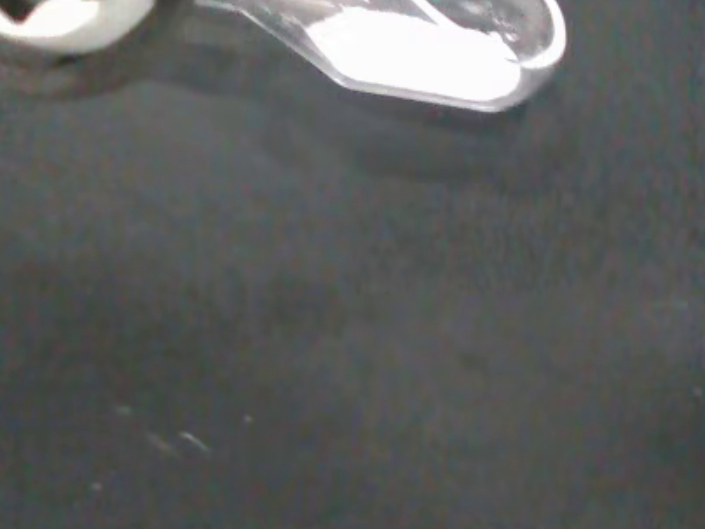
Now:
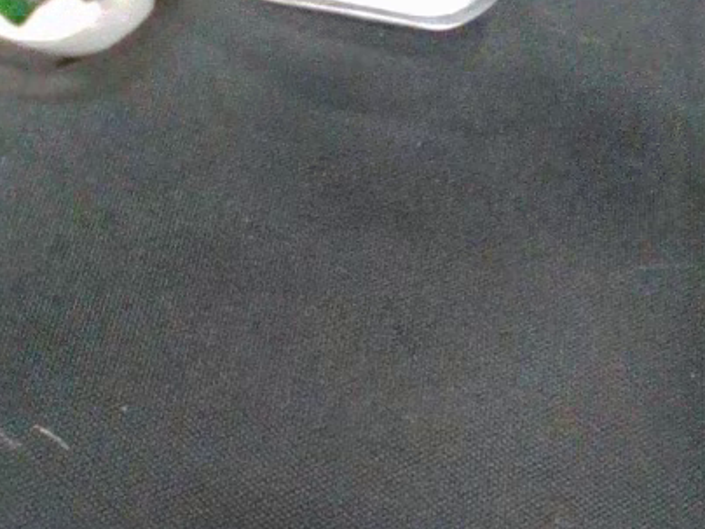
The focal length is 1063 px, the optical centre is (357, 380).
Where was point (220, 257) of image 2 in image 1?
[318, 299]
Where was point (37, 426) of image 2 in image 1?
[182, 432]
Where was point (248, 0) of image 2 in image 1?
[333, 88]
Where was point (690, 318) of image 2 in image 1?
[695, 346]
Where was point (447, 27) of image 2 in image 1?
[495, 109]
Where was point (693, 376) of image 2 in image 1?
[698, 392]
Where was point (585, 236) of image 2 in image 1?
[609, 280]
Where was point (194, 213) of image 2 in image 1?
[296, 264]
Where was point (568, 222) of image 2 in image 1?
[595, 268]
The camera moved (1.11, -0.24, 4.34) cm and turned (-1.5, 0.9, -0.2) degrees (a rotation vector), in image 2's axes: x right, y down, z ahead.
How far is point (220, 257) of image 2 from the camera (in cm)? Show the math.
Same point in image 1: (318, 299)
Lens distortion: small
With the camera's turn undone = (318, 299) rotated by (1.5, -0.9, 0.2) degrees = (301, 271)
Shift in x = 301 - 220 = 81 px
Pixels from centre = 301 - 357 = -56 px
Depth = (focal length × move right - pixels from centre × move ahead) / shift = (1063 × 1.11 - (-56) × 4.34) / 81 = (1179.93 - (-243.04)) / 81 = 1422.97 / 81 = 17.6 cm
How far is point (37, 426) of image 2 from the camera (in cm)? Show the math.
Same point in image 1: (182, 432)
Lens distortion: small
With the camera's turn undone = (182, 432) rotated by (1.5, -0.9, 0.2) degrees = (165, 404)
Shift in x = 165 - 37 = 128 px
Pixels from centre = 165 - 357 = -192 px
Depth = (focal length × move right - pixels from centre × move ahead) / shift = (1063 × 1.11 - (-192) × 4.34) / 128 = (1179.93 - (-833.28)) / 128 = 2013.21 / 128 = 15.7 cm
